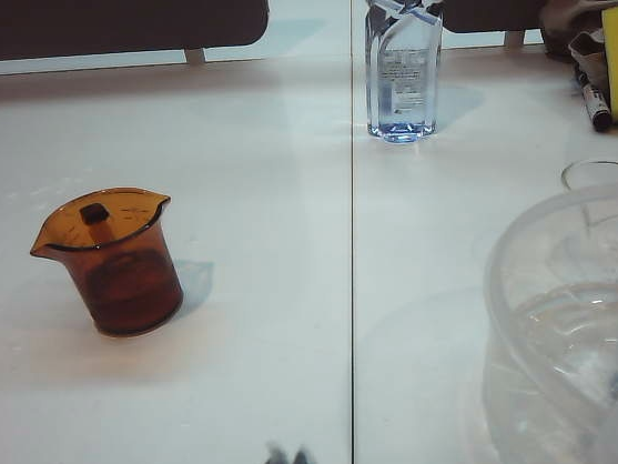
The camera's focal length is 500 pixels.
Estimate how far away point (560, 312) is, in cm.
26.7
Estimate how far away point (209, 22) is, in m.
0.603
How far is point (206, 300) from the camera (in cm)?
29.8
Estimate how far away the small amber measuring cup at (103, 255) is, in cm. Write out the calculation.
Actual size ≈ 8.0 cm
Edges: (95, 191), (115, 336)
Size in the image = sqrt((115 - 95)^2 + (336 - 191)^2) = 146 px
Depth = focal length * actual size / size in the image = 500 * 8.0 / 146 = 27.4 cm
